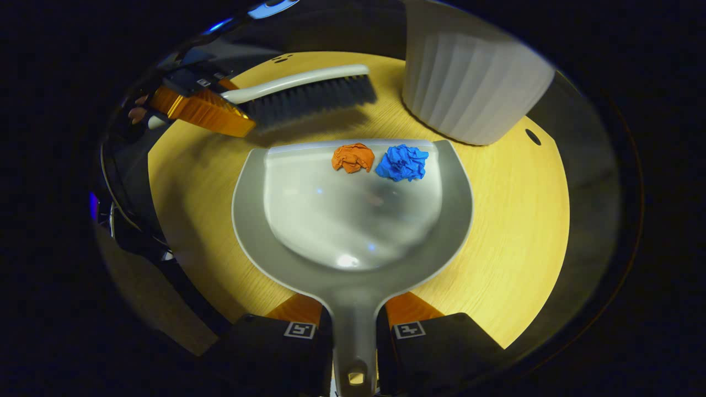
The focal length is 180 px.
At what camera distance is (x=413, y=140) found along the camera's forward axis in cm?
17.2

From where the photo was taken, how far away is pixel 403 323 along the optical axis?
6.8 cm

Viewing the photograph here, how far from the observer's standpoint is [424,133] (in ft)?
0.64

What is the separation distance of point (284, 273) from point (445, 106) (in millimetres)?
245

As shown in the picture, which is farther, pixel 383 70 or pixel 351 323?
pixel 383 70

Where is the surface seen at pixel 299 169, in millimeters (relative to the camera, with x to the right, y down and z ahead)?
(-58, -41, 177)

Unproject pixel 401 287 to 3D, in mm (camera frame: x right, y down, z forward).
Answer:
(33, 66, 105)

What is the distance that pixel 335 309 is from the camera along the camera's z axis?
0.09 m

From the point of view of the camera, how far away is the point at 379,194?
0.548ft

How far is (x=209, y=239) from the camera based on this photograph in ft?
0.54

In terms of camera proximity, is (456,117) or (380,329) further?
(456,117)

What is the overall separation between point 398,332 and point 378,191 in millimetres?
136

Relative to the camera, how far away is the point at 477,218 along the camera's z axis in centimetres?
14.9

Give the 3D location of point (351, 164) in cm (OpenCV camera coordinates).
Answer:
(-0.2, -4.3, 17.0)

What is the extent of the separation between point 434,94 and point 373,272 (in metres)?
0.22

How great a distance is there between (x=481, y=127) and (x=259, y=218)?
0.27 metres

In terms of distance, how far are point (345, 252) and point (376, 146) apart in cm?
12.2

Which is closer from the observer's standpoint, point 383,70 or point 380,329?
point 380,329

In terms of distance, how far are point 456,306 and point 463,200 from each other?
0.12m

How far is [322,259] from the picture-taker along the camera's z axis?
5.90 inches

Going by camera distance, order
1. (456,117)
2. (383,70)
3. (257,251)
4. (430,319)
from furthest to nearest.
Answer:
(383,70) > (456,117) > (257,251) > (430,319)

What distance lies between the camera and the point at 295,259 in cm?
14.3

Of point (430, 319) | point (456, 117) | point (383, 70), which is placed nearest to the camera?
point (430, 319)
